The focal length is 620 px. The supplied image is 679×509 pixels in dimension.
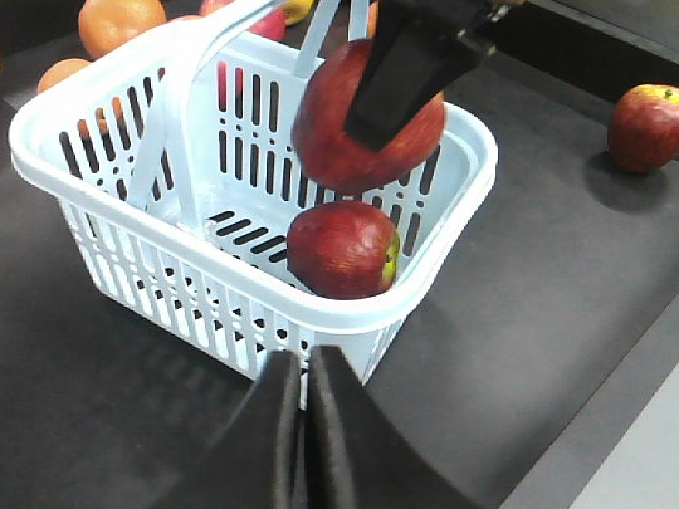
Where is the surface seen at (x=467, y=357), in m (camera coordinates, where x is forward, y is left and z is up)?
(0.462, -0.092, -0.075)

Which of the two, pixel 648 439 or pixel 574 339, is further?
pixel 574 339

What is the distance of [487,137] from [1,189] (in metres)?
0.421

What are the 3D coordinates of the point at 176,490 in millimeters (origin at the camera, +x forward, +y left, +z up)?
(70, 18, -27)

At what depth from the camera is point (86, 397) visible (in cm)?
41.2

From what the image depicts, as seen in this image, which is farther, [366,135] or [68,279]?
[68,279]

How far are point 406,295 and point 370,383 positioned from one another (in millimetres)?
150

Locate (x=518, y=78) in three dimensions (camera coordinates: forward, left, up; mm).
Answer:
(737, -209, 206)

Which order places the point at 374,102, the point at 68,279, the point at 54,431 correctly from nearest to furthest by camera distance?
the point at 374,102, the point at 54,431, the point at 68,279

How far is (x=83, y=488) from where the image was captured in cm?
37.3

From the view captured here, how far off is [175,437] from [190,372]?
0.048 meters

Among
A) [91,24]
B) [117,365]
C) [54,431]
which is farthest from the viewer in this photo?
[91,24]

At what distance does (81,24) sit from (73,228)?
1.180 feet

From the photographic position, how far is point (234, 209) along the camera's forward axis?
0.544 metres

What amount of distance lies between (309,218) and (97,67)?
0.179m

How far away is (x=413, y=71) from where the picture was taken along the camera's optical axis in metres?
0.271

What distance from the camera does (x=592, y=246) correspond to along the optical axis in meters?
0.553

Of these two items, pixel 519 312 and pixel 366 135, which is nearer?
pixel 366 135

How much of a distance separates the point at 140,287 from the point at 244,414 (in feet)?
1.251

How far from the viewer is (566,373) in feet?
1.513

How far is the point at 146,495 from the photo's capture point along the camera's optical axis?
1.227ft

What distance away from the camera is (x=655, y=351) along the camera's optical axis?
15.44 inches

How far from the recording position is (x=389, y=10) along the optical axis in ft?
0.839
